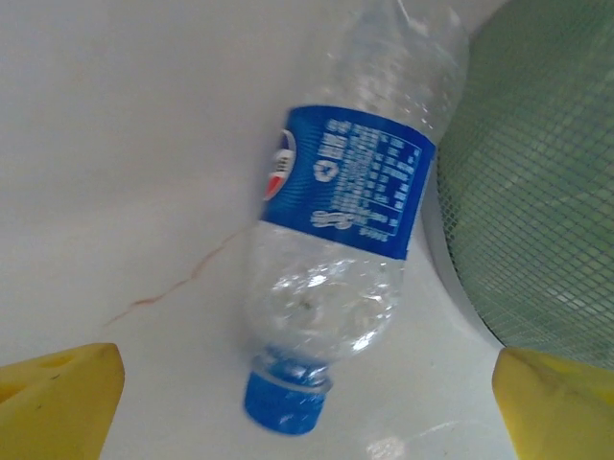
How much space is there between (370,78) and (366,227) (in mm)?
51

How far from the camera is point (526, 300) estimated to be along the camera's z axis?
0.428 ft

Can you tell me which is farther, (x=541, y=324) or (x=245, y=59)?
(x=245, y=59)

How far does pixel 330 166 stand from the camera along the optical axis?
4.74 inches

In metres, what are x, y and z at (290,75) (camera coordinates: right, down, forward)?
(-0.007, -0.070, 0.169)

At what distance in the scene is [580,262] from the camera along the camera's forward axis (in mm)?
105

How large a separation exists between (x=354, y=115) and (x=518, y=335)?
0.105 m

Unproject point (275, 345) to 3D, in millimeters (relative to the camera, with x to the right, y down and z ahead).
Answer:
(-10, 41, 134)

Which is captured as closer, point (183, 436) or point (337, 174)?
point (337, 174)

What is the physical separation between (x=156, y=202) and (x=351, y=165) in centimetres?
8.4

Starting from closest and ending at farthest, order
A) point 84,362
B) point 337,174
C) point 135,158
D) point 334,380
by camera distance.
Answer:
1. point 84,362
2. point 337,174
3. point 135,158
4. point 334,380

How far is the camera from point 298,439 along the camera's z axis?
0.169 m

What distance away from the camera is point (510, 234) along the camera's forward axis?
0.129 meters

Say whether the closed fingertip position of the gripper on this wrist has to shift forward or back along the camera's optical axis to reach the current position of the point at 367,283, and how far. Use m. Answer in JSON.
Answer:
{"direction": "forward", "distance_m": 0.031}

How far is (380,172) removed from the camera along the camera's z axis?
120mm

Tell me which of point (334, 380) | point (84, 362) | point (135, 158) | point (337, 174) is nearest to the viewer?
point (84, 362)

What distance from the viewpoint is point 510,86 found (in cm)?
13.1

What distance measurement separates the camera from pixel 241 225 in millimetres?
163

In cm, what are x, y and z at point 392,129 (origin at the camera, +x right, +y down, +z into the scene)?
(2.8, -3.2, 12.0)

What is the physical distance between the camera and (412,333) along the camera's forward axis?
0.603 feet

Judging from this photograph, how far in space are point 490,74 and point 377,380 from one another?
14.1cm

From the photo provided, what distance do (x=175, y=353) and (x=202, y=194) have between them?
2.65 inches

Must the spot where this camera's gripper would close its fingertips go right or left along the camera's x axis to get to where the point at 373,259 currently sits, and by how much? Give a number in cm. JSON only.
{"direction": "right", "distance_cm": 2.1}

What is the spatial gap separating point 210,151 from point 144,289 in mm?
63

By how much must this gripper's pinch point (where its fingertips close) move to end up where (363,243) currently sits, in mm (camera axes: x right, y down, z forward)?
(17, -29, 27)

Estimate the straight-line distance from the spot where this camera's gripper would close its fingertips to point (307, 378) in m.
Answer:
0.046

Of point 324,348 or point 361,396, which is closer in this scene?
point 324,348
